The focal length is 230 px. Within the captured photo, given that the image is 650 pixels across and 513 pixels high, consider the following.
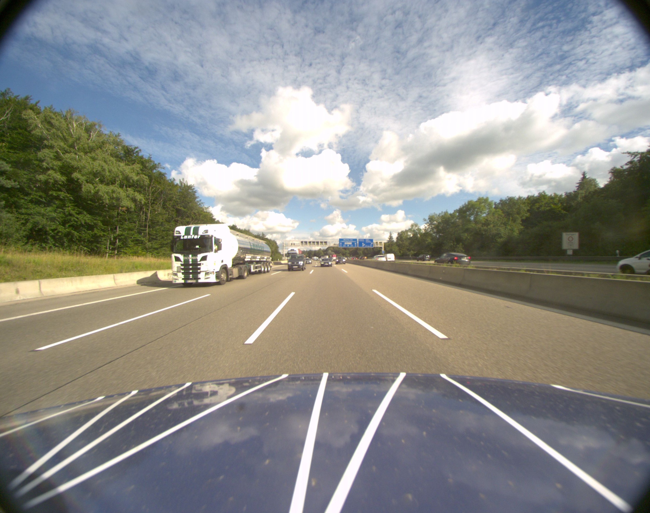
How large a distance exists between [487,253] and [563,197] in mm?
48649

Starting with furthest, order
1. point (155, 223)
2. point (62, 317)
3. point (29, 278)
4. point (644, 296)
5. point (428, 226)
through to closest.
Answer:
point (428, 226) > point (155, 223) > point (29, 278) > point (62, 317) > point (644, 296)

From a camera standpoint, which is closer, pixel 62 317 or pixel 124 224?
pixel 62 317

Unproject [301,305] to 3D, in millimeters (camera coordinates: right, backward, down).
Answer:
(-841, -7867, 1618)

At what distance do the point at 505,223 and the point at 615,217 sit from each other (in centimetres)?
2087

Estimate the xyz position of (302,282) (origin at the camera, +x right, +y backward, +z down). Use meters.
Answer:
(-1.58, -14.97, 1.54)

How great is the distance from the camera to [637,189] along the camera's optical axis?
97.5 feet

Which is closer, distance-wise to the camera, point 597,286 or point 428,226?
point 597,286

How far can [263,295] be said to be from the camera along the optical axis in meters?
10.3

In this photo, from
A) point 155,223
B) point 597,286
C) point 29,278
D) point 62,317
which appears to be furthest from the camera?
point 155,223

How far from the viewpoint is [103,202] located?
2762 cm

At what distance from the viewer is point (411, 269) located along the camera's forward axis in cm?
1738

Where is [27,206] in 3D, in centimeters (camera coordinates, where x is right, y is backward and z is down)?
(-2836, -2169, -504)

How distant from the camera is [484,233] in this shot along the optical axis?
151 feet

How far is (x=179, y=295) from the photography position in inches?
432

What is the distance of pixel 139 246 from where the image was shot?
116 feet

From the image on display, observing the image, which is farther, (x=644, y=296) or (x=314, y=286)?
(x=314, y=286)

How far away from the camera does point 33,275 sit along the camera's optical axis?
12970 mm

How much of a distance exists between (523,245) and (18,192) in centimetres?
6137

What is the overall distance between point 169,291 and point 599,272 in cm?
2717

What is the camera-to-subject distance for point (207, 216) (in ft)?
248

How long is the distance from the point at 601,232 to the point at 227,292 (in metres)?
40.7

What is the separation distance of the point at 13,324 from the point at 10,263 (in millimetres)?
10547
